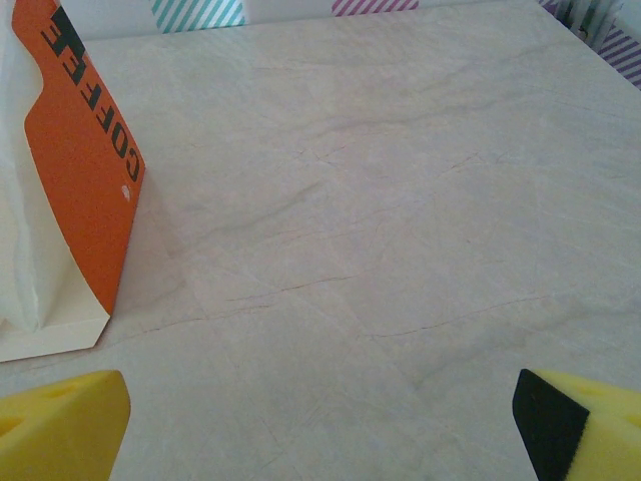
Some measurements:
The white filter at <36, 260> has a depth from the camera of 158 millimetres.
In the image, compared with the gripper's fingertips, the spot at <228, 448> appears lower.
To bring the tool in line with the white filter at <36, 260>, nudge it left.
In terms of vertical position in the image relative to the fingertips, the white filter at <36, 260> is further up.
